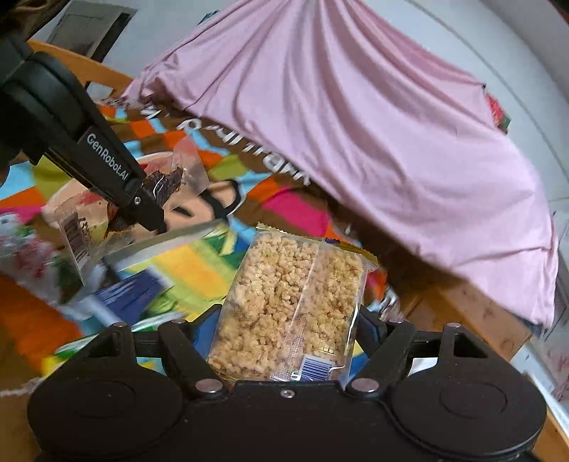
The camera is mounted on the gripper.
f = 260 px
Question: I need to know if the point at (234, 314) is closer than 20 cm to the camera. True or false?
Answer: True.

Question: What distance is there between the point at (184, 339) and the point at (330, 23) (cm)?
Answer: 104.1 cm.

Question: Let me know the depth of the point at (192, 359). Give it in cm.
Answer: 6.5 cm.

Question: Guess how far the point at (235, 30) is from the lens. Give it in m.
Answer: 0.724 m.

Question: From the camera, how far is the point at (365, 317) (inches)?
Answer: 4.3 in.

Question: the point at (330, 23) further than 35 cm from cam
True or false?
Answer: True.

